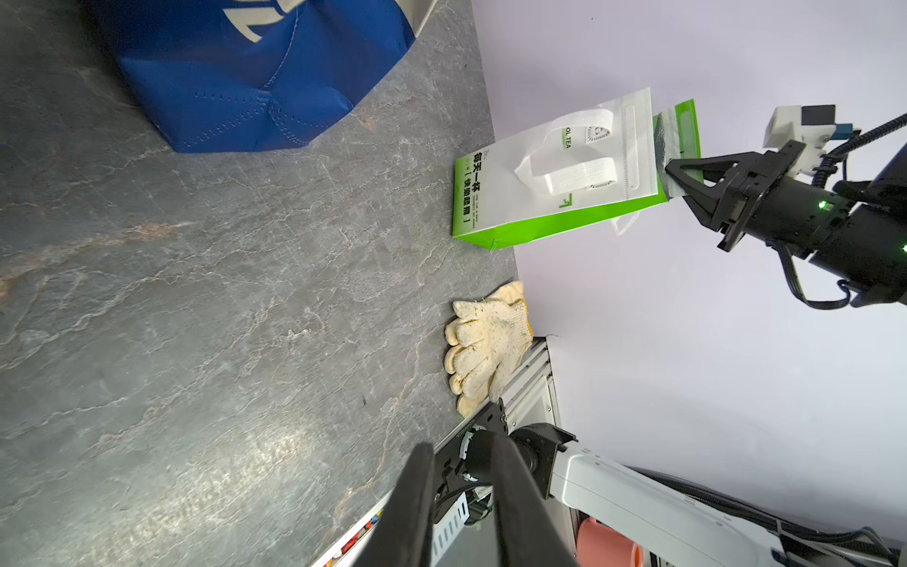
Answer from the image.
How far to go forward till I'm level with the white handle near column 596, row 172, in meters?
0.297m.

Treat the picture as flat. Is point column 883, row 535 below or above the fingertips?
Below.

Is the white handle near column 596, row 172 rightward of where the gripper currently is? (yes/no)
Yes.

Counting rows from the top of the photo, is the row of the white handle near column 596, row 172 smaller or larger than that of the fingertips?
Smaller.

